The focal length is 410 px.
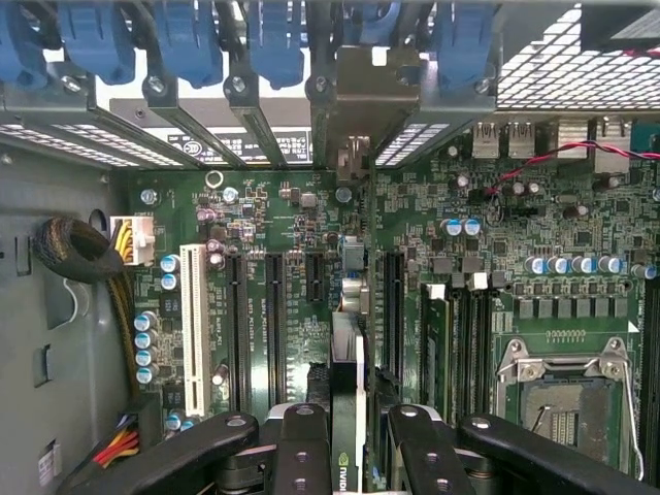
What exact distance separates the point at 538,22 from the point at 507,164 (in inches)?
4.87

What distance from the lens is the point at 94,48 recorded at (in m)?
0.09

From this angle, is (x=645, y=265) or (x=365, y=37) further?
(x=645, y=265)

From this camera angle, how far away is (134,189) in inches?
8.14

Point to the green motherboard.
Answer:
(290, 221)

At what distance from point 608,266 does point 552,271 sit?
0.095 ft

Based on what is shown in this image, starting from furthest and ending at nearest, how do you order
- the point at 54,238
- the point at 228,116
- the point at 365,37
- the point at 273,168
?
the point at 273,168, the point at 54,238, the point at 228,116, the point at 365,37

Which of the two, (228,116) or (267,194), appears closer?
(228,116)

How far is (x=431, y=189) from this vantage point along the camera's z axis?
0.21 metres

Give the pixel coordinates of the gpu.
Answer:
[350, 356]

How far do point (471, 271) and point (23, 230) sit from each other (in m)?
0.20

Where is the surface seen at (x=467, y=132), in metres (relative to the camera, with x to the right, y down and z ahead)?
(0.067, -0.058, 0.196)

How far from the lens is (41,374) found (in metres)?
0.15

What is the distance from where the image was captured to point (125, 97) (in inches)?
4.12

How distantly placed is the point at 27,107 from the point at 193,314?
122 mm

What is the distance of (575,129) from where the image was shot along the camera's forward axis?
0.18 metres

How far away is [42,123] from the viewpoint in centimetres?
11.0

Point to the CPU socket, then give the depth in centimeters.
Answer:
[562,383], 22.0 centimeters

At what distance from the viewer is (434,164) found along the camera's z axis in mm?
212

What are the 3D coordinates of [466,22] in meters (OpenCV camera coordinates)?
(0.029, -0.049, 0.086)
